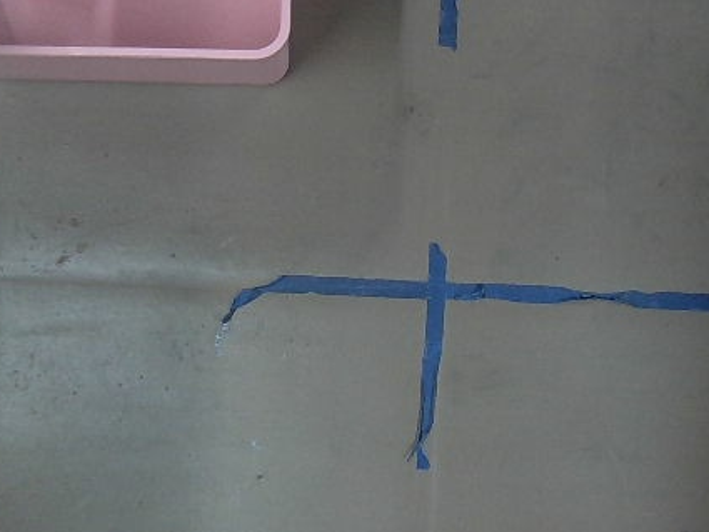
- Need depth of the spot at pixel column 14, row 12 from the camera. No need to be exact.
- 42 centimetres
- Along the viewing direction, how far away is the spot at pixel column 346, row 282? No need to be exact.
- 43 centimetres
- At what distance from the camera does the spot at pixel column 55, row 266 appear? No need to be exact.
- 43 centimetres
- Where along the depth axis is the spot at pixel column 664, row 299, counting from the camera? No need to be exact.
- 43 centimetres
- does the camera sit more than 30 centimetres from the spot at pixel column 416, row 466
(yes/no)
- Yes
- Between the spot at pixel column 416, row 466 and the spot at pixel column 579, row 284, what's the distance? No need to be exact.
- 14 centimetres
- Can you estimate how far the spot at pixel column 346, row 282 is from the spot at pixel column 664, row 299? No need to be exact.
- 18 centimetres
